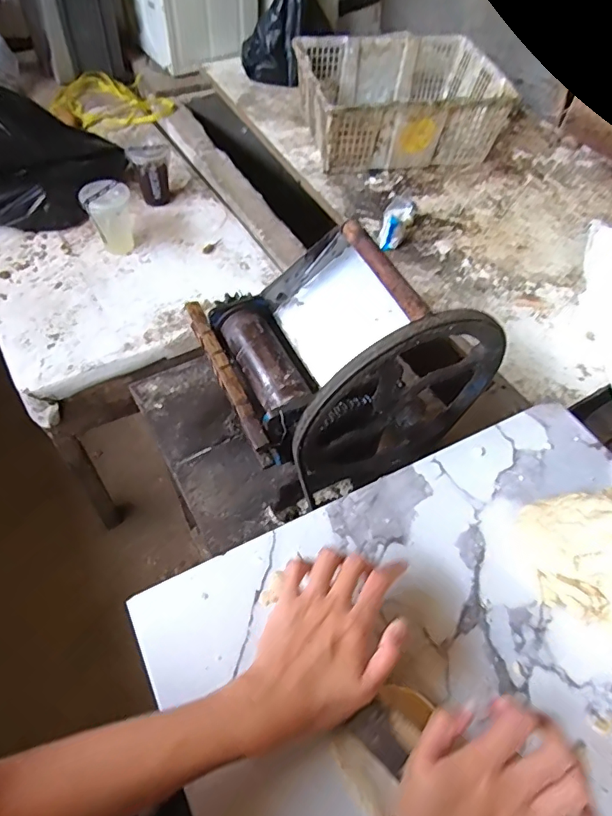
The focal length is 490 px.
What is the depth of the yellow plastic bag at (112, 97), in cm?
137.1
